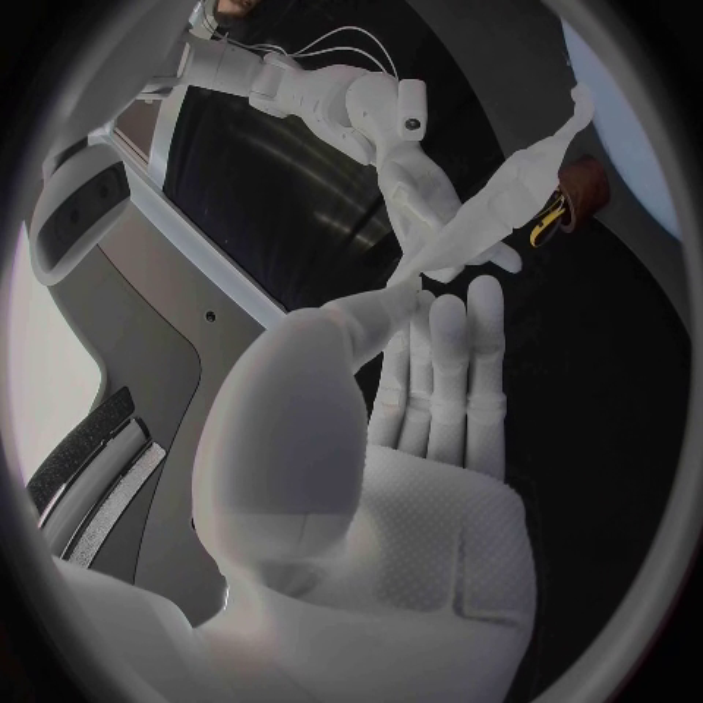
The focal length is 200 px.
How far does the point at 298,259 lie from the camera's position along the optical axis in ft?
4.303

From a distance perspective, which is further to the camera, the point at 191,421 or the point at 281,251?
the point at 281,251

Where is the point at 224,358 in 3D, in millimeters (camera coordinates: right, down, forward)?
(-856, 32, 1148)

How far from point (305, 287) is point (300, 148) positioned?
31.46 inches

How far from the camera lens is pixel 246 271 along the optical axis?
4.599 ft

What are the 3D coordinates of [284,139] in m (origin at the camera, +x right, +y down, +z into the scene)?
(-0.376, -0.920, 0.799)

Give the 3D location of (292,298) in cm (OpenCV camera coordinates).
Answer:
(-50.6, -35.1, 154.3)

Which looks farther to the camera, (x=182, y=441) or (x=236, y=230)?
(x=236, y=230)

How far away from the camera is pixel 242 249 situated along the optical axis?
1.276 metres

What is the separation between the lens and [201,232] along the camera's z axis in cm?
115.5

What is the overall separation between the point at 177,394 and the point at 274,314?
0.869m

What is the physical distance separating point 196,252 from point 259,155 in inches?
29.01

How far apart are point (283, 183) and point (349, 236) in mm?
486

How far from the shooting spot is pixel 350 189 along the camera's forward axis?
0.980m

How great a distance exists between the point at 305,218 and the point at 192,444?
1287mm

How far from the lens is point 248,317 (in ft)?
4.404

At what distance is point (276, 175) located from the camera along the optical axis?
932 millimetres

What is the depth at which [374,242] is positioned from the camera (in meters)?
1.181

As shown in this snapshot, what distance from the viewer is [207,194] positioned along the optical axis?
0.983m

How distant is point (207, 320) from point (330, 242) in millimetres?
923
